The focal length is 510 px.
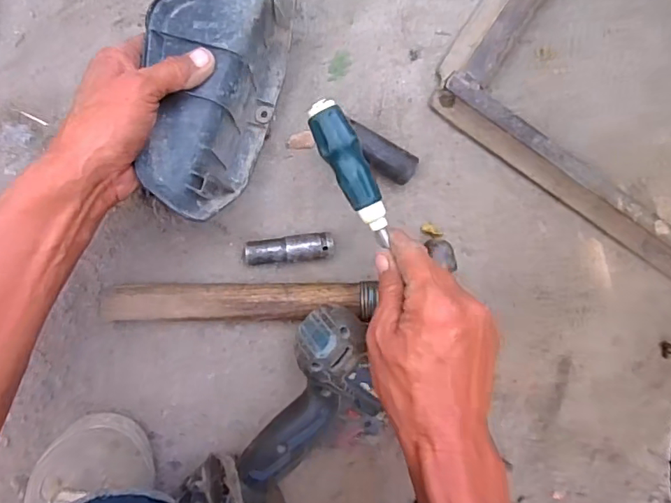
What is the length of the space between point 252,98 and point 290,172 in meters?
0.079

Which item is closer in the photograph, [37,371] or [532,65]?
[37,371]

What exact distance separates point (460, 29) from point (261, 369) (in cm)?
35.6

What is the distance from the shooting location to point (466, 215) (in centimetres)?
49.9

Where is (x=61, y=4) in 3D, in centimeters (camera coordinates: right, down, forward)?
(-22.9, -20.6, 37.2)

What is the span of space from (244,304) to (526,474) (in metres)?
0.334

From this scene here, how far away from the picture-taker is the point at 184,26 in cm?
34.8

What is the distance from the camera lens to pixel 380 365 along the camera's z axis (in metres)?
0.357

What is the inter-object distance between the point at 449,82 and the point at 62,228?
32.8 cm

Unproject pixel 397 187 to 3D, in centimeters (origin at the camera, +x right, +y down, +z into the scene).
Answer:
(5.4, -6.2, 47.5)

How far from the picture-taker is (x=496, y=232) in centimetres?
50.9

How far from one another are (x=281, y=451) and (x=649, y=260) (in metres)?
0.390

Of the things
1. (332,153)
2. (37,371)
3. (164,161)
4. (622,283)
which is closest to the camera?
(164,161)

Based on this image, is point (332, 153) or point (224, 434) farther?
point (224, 434)

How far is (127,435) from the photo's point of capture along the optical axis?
1.409ft

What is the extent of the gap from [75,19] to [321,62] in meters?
0.215

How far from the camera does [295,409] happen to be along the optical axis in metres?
0.434

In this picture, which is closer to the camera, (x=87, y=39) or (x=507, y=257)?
(x=87, y=39)

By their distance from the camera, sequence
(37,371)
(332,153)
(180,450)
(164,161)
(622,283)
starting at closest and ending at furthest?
(164,161) → (332,153) → (37,371) → (180,450) → (622,283)

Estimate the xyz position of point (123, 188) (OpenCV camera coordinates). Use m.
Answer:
(-0.147, -0.044, 0.330)

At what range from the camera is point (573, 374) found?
1.835ft

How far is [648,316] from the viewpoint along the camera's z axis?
563 millimetres

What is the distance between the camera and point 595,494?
57.9 cm
